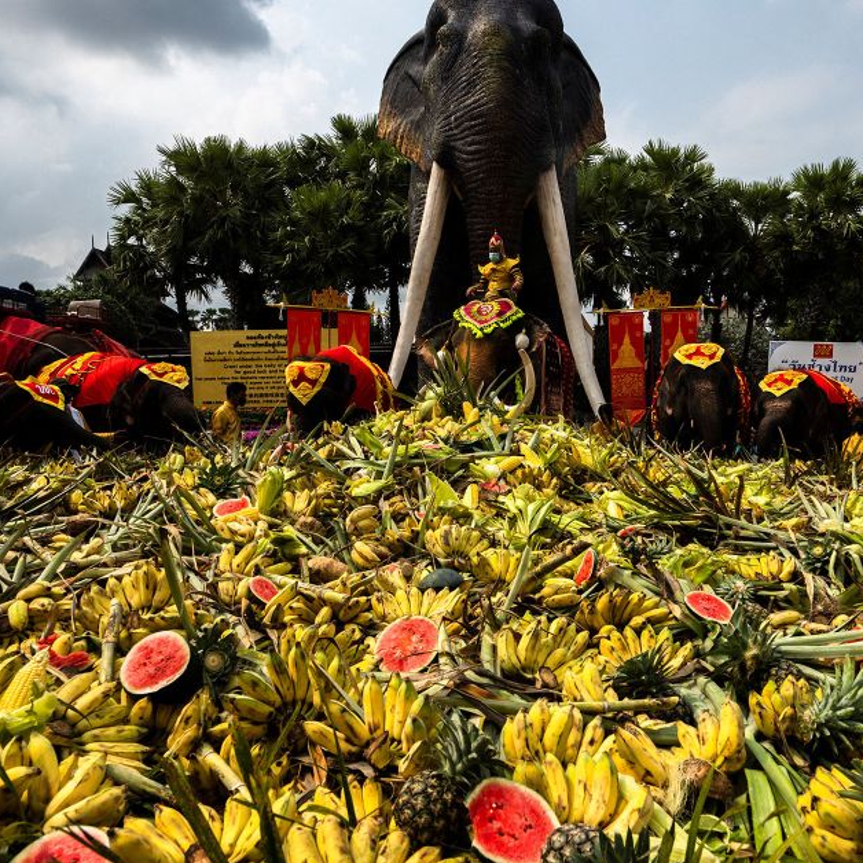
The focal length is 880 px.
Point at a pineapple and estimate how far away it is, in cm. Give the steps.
Position in the image: (444, 785)
Edge pixels: (417, 844), (474, 726)
Span in the image = √((474 - 417)² + (844 - 726)²) = 131 px
True span ≈ 24.5 cm
Depth = focal length × true span / span in the image = 880 × 24.5 / 131 = 164.6 cm
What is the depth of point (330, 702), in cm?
181.7
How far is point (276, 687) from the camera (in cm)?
186.7
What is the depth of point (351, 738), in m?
1.80
